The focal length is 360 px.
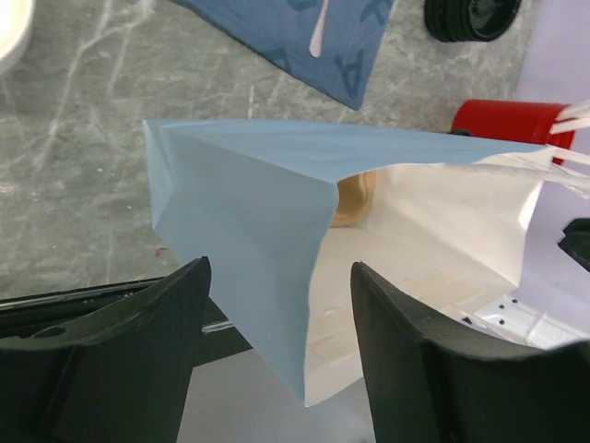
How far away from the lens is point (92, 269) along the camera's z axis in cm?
35.3

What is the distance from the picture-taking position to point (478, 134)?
59.4cm

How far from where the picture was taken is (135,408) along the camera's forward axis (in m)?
0.083

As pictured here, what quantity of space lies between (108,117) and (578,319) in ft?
2.855

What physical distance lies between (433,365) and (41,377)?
0.204 ft

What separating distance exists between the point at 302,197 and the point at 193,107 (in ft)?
0.849

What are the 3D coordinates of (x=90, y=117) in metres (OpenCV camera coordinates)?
(-0.177, -0.093, 0.312)

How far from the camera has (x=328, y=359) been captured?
198 millimetres

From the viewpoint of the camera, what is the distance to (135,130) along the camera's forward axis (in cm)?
33.6

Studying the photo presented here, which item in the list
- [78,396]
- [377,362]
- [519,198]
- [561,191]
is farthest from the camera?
[561,191]

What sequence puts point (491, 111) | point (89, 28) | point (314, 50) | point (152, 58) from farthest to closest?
point (491, 111) → point (314, 50) → point (152, 58) → point (89, 28)

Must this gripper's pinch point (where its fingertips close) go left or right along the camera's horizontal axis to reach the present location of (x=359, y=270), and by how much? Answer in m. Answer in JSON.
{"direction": "right", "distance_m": 0.031}

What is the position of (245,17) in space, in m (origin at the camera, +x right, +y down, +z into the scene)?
(-0.048, -0.206, 0.358)

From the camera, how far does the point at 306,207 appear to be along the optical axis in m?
0.147

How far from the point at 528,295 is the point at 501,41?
0.520 metres

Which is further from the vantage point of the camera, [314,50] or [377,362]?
[314,50]

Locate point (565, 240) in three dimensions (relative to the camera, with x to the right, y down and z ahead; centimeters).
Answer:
(19.0, 1.2, 25.0)

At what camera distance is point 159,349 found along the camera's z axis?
0.096 m

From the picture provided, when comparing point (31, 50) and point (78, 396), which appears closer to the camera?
point (78, 396)

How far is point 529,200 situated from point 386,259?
4.54 inches

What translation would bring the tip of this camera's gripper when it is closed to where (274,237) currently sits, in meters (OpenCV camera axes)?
(-0.003, -0.011, 0.016)

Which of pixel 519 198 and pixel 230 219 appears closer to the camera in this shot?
pixel 230 219

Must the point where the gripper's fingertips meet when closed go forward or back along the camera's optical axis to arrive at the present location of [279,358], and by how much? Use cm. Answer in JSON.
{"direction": "forward", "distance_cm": 2.2}

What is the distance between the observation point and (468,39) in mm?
478

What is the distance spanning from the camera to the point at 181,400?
0.115 metres

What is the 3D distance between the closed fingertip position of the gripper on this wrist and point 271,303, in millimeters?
29
